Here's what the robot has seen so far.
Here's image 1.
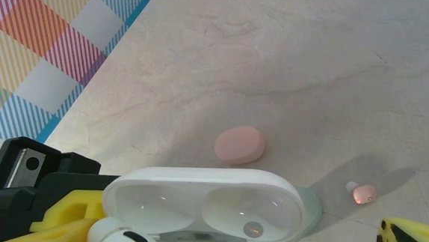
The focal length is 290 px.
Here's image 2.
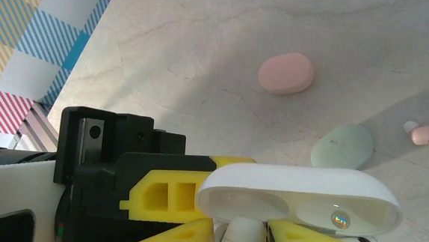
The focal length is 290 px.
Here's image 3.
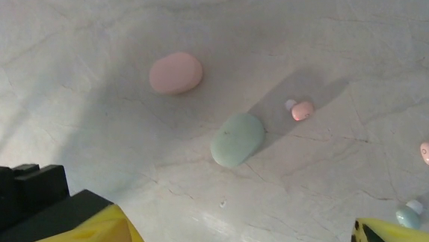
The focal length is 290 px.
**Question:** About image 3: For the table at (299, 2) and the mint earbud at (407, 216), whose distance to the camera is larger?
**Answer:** The table

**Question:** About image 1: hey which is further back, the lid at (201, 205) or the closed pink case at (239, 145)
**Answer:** The closed pink case

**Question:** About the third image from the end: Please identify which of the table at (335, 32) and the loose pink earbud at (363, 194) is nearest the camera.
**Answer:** The loose pink earbud

